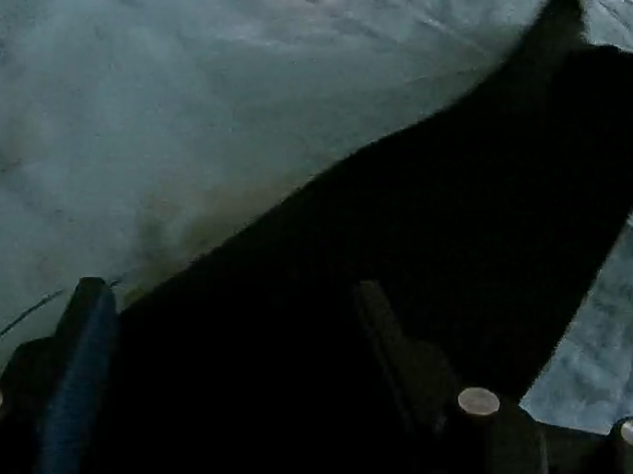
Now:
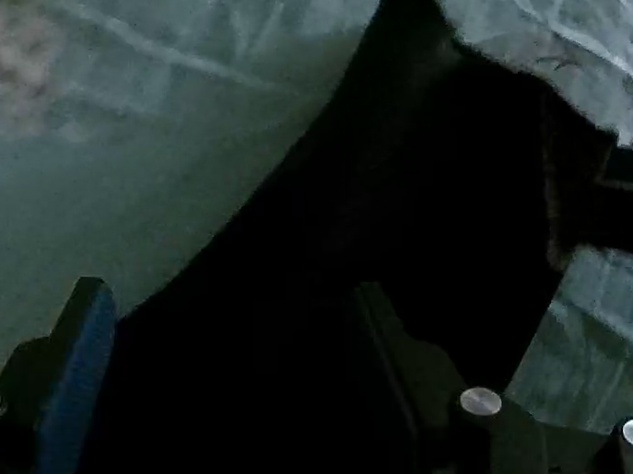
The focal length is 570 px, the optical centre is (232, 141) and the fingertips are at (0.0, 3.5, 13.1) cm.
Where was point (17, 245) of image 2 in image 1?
[310, 94]
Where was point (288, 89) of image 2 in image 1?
[482, 50]
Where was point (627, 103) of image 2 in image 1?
out of view
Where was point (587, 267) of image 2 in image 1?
out of view
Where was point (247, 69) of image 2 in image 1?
[460, 32]
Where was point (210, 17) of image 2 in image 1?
out of view
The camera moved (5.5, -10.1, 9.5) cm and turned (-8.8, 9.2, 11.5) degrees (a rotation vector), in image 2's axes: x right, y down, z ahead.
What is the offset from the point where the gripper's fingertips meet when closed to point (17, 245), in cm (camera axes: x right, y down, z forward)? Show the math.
In image 1: (310, 94)
Lens distortion: noticeable, but triangulation still works here
Without the rotation = (310, 94) rotated by (8.8, -9.2, -11.5) degrees = (199, -1)
Parallax in y = -1 − 245 = -246 px
Pixels from centre = -1 − 141 = -142 px
Depth = (focal length × move down − pixels from centre × move ahead) ÷ parallax = (570 × (-10.1) − (-142) × 9.5) ÷ (-246) = (-5757 − (-1349)) ÷ (-246) = -4408 ÷ (-246) = 17.9 cm
Right of the camera ≈ -7.2 cm
Down from the camera ≈ 3.5 cm
Offset = (right, down, depth) − fingertips = (-7.2, 3.5, 17.9) − (0.0, 3.5, 13.1) = (-7.2, 0.0, 4.8) cm
Between the fingers? no
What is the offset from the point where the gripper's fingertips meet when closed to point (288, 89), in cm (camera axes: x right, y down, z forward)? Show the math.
In image 1: (482, 50)
Lens distortion: too large to triangulate
Depth ≈ 20.6 cm
Right of the camera = (x − centre x) × depth ÷ focal length = (288 − 232) × 20.6 ÷ 570 = 2.0 cm
Down from the camera = (y − centre y) × depth ÷ focal length = (89 − 141) × 20.6 ÷ 570 = -1.9 cm
Offset = (right, down, depth) − fingertips = (2.0, -1.9, 20.6) − (0.0, 3.5, 13.1) = (2.0, -5.4, 7.5) cm
Between the fingers? no
